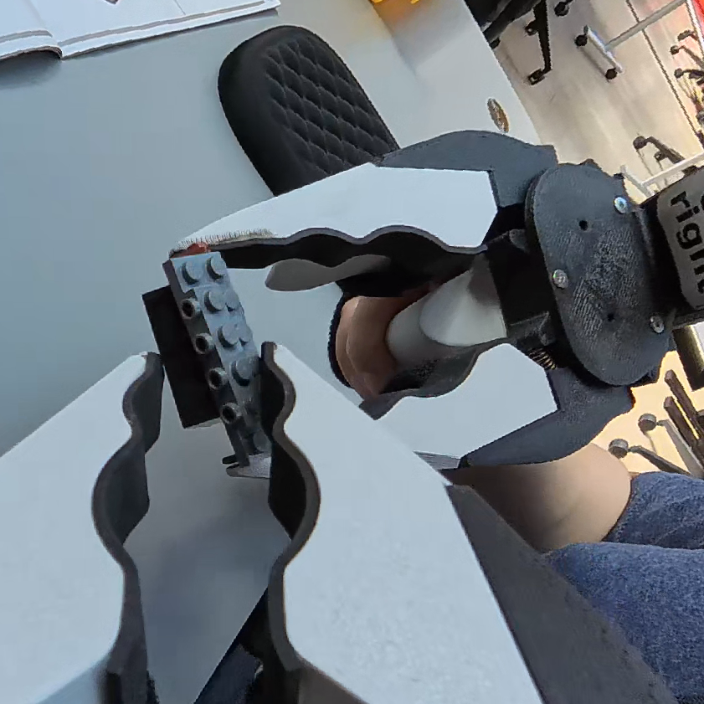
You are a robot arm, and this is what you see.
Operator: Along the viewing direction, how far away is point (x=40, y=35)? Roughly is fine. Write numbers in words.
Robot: Twenty-eight centimetres.
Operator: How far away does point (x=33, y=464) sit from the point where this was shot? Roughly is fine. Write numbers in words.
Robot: Nine centimetres.
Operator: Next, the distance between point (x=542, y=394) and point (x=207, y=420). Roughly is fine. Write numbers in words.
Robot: Eleven centimetres.
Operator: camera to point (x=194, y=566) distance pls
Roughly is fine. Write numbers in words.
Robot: Twenty-six centimetres.
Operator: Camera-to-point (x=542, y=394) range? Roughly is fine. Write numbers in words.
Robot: Twenty-one centimetres.
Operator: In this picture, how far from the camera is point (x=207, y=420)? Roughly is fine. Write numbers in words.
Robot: Fifteen centimetres.
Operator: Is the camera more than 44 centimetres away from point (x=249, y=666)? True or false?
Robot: False.
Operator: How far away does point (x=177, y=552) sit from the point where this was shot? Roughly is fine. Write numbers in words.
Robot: Twenty-six centimetres.
